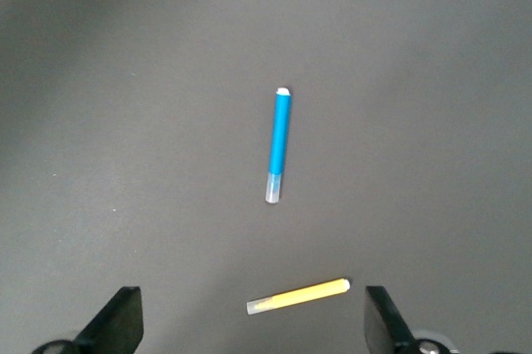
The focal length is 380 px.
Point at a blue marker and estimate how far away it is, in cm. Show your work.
Position in the image: (282, 100)
Endpoints: (271, 203), (284, 88)
Span in pixels = √((284 − 271)² + (203 − 88)²) = 116 px
Actual span ≈ 13.7 cm
Depth = focal length × actual span ÷ span in pixels = 380 × 13.7 ÷ 116 = 44.9 cm
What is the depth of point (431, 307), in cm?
48.8
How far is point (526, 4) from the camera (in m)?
0.414
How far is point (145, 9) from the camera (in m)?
0.418
